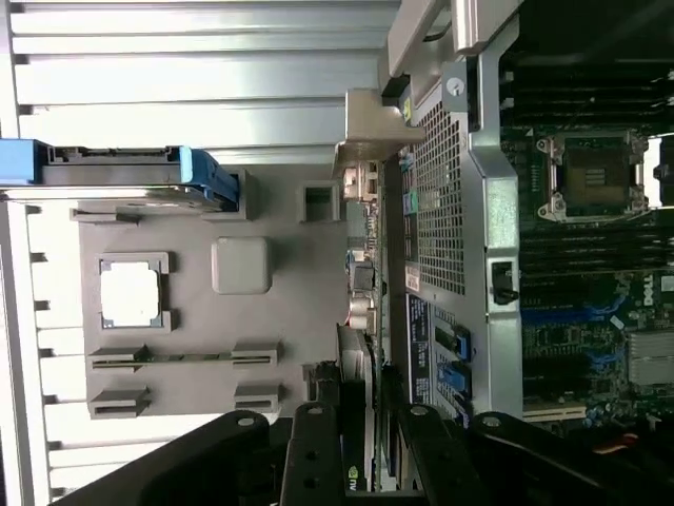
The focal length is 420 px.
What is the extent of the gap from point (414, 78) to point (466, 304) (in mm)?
173

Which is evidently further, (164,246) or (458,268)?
(164,246)

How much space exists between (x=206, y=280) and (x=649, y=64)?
411 mm

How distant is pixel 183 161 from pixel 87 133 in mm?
218

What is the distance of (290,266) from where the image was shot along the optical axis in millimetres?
349

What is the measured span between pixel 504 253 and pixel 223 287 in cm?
13.7

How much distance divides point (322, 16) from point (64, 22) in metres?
0.21

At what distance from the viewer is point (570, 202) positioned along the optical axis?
0.35 meters

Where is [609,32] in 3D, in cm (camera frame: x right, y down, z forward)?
(19.3, -15.9, 28.9)

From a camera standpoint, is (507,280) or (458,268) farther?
(458,268)

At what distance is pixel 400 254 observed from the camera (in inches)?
13.54

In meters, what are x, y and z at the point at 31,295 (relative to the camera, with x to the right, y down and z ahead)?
(-0.256, 0.032, 0.344)

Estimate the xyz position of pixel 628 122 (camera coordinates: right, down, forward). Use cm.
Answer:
(24.8, -11.5, 34.7)

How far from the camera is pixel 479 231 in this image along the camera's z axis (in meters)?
0.20

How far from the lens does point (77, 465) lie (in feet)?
1.16

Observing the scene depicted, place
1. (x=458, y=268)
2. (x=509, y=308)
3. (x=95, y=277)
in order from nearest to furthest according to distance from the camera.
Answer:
(x=509, y=308) → (x=458, y=268) → (x=95, y=277)

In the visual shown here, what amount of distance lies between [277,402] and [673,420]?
349 mm

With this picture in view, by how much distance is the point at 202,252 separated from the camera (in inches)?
13.48

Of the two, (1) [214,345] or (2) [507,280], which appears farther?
(1) [214,345]

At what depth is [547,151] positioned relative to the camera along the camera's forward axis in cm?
34.3

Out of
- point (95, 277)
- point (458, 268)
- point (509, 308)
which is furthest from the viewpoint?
point (95, 277)

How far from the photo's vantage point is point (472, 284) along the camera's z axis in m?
0.21

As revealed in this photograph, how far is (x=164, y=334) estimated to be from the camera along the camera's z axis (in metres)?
0.34
